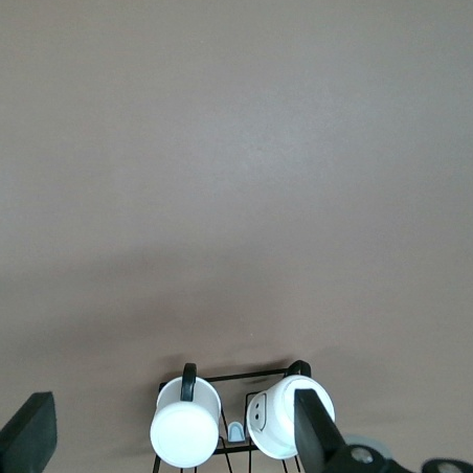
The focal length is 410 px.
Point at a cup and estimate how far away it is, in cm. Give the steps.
Position in the image: (184, 426)
Edges: (178, 467), (195, 365)
Apparent size = √((195 − 178)² + (467 − 365)²) = 103 px
Actual size ≈ 12.8 cm
Distance = focal length × actual size ÷ apparent size = 410 × 12.8 ÷ 103 = 51.0 cm
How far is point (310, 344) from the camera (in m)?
0.65
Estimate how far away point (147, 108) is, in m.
0.60
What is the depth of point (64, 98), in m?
0.60
